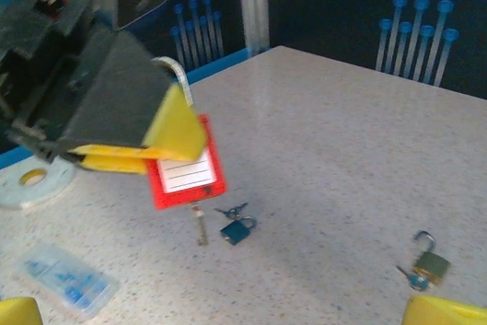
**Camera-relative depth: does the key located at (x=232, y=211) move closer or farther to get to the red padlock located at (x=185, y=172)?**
closer

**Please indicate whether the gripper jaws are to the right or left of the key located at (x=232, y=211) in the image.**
left

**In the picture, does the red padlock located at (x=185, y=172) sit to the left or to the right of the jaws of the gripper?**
left

